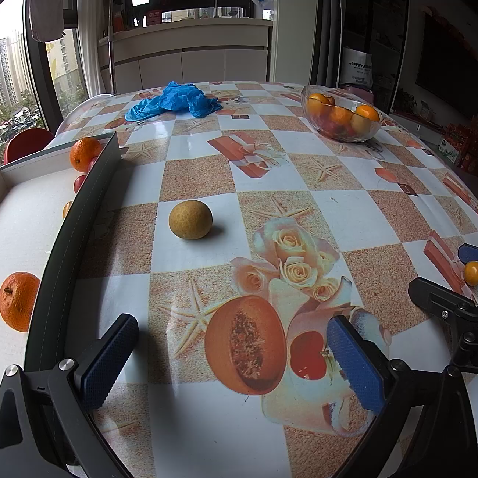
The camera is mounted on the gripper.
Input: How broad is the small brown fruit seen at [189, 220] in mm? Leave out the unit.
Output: 27
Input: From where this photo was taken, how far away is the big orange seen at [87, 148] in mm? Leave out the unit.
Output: 179
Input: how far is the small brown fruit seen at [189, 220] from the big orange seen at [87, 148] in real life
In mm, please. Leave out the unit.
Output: 157
